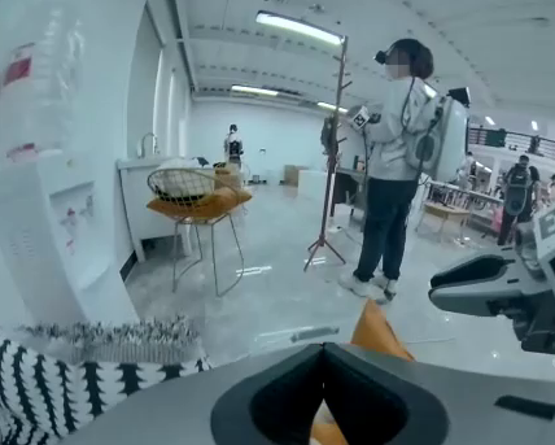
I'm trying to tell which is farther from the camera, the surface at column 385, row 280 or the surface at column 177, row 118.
The surface at column 177, row 118.
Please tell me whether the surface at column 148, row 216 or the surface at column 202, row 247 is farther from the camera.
The surface at column 202, row 247.
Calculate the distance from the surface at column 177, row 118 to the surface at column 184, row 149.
90 cm.
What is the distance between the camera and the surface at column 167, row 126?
308 cm.
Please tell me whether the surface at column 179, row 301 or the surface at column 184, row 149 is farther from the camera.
The surface at column 184, row 149.
